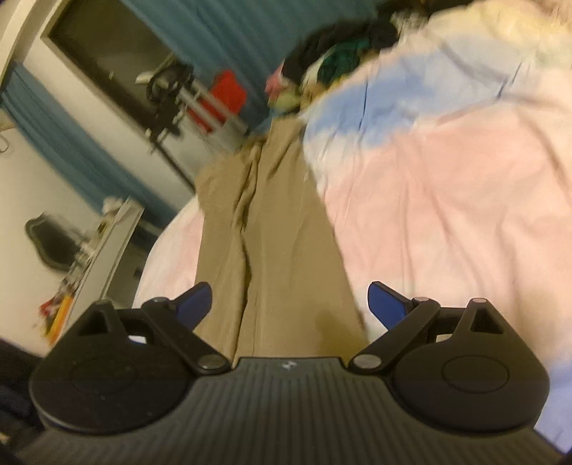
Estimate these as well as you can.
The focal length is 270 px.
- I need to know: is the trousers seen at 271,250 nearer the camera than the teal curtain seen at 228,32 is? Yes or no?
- Yes.
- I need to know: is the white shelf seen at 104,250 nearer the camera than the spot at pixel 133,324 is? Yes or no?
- No.
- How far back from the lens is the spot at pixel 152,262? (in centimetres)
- 67.5 cm.
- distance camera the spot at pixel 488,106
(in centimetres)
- 25.4 cm.
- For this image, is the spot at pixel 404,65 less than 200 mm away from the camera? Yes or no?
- No.
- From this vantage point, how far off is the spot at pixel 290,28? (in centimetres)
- 124.5 cm.
